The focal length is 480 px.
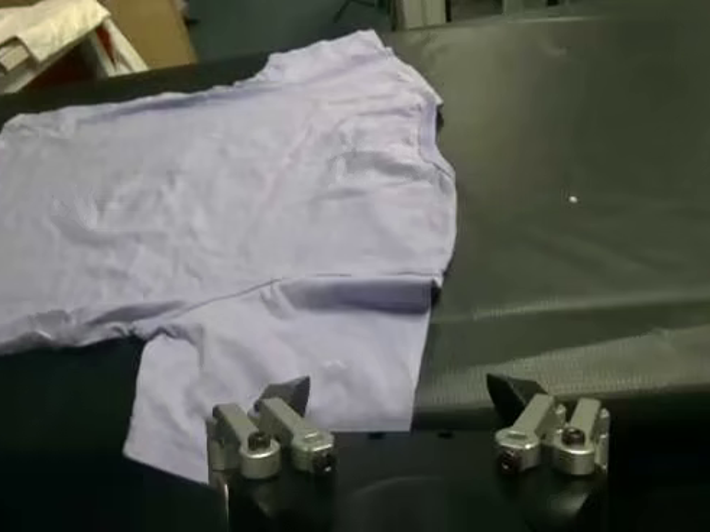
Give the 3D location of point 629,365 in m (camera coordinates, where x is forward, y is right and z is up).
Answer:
(0.251, 0.150, -0.054)

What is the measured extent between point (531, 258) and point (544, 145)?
0.479ft

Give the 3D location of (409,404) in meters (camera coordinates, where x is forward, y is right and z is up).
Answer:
(0.256, 0.030, -0.075)

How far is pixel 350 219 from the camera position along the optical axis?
377 millimetres

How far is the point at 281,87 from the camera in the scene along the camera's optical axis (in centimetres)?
58.7

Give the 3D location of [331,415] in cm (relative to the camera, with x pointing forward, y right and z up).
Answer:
(26.1, -1.2, -8.2)

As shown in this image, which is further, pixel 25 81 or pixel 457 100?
pixel 25 81

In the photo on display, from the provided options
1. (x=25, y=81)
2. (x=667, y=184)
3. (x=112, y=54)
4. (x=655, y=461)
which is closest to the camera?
(x=655, y=461)

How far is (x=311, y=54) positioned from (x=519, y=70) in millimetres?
278

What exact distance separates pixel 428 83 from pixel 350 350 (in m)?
0.368

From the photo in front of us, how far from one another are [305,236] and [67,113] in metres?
0.456

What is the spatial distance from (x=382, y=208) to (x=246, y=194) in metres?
0.130

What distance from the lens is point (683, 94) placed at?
0.435 m

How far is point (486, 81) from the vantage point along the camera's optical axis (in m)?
0.516

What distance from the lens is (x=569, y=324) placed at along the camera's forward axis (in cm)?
27.6

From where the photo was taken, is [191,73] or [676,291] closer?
[676,291]

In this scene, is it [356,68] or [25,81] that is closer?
[356,68]

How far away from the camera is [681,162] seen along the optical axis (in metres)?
0.366

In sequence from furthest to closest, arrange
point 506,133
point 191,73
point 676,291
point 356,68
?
point 191,73, point 356,68, point 506,133, point 676,291

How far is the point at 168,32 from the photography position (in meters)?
2.571

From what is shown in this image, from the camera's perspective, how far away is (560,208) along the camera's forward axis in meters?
0.352

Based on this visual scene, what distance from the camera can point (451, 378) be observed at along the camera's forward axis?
10.45 inches

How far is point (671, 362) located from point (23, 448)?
371 mm
